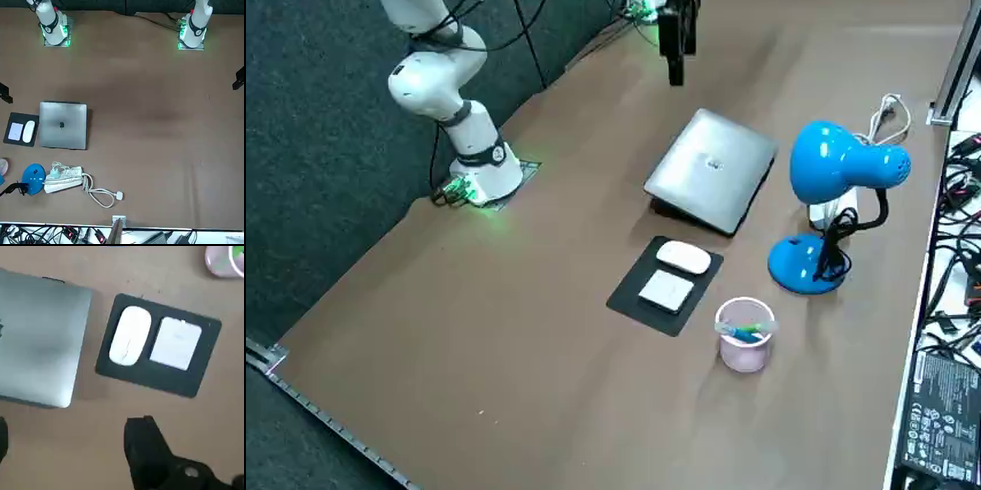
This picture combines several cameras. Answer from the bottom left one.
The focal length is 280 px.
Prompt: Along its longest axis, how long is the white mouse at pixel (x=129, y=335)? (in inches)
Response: The estimated length of the white mouse at pixel (x=129, y=335) is 4.4 in.

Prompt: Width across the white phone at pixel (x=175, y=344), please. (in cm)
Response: The breadth of the white phone at pixel (x=175, y=344) is about 7.7 cm.

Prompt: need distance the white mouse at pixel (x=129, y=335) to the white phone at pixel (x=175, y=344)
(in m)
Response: Between the white mouse at pixel (x=129, y=335) and the white phone at pixel (x=175, y=344), the distance is 0.096 m.

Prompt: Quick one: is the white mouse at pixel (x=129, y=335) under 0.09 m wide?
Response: yes

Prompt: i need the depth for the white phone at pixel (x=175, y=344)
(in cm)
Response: The camera sees the white phone at pixel (x=175, y=344) at a depth of 52.4 cm.

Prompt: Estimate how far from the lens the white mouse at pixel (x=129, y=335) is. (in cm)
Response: From the lens, the white mouse at pixel (x=129, y=335) is about 49.9 cm away.

